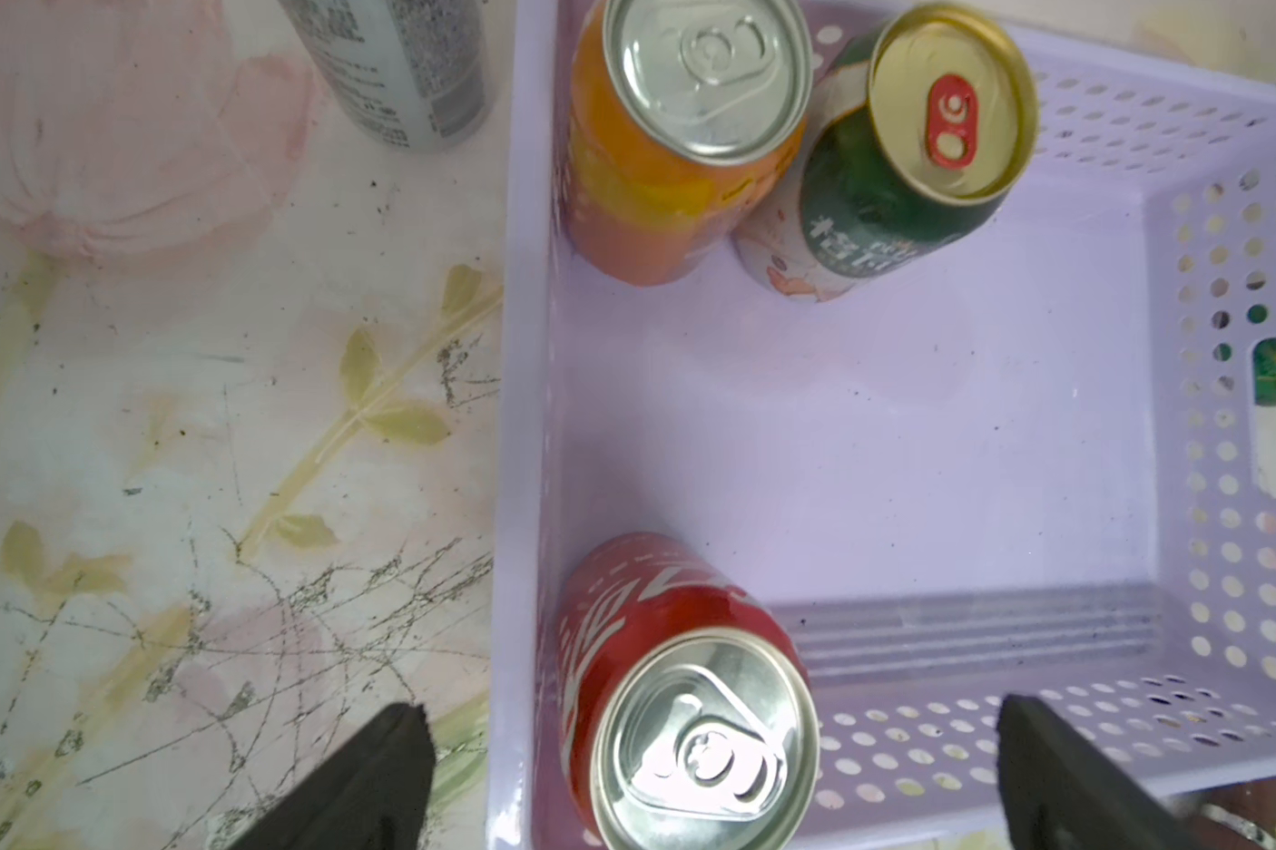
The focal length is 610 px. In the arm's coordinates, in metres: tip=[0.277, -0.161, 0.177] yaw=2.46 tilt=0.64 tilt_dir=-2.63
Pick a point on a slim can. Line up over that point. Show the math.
Slim can: at (690, 727)
Where the gripper would land: (657, 650)
Offset right in the image ~ 0.007 m
Offset up in the image ~ -0.016 m
Image right, in the arm's axes = (cos(yaw), sin(yaw)) = (cos(2.46), sin(2.46)) = (-0.777, 0.630)
Image up, in the arm's axes = (-sin(yaw), cos(yaw)) = (-0.630, -0.777)
Move = offset right * image right + offset up * image up = 0.007 * (-0.777, 0.630) + (-0.016) * (-0.630, -0.777) = (0.005, 0.017) m
Goal = tip + move = (0.277, -0.161) + (0.005, 0.017) = (0.282, -0.144) m
Length of the move = sqrt(0.005**2 + 0.017**2) = 0.018 m
Lined up to begin with (within 0.02 m)? 0.018 < 0.02, so yes
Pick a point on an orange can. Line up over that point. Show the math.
Orange can: at (696, 53)
Where the gripper would land: (657, 650)
Offset right in the image ~ 0.007 m
Offset up in the image ~ 0.134 m
Image right, in the arm's axes = (cos(yaw), sin(yaw)) = (cos(2.46), sin(2.46)) = (-0.777, 0.630)
Image up, in the arm's axes = (-sin(yaw), cos(yaw)) = (-0.630, -0.777)
Move = offset right * image right + offset up * image up = 0.007 * (-0.777, 0.630) + 0.134 * (-0.630, -0.777) = (-0.090, -0.100) m
Goal = tip + move = (0.277, -0.161) + (-0.090, -0.100) = (0.187, -0.261) m
Length of the move = sqrt((-0.090)**2 + (-0.100)**2) = 0.135 m
Lined up to begin with (within 0.02 m)? 0.135 >= 0.02, so no
